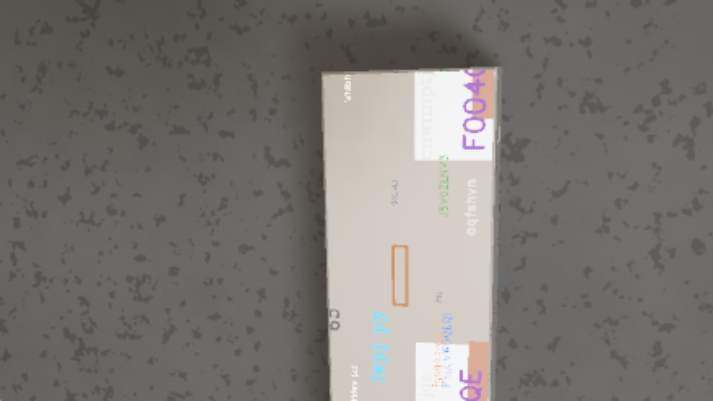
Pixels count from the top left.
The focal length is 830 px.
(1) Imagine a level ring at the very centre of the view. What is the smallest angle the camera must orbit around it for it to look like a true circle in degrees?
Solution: 14
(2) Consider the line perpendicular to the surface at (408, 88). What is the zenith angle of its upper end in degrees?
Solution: 0
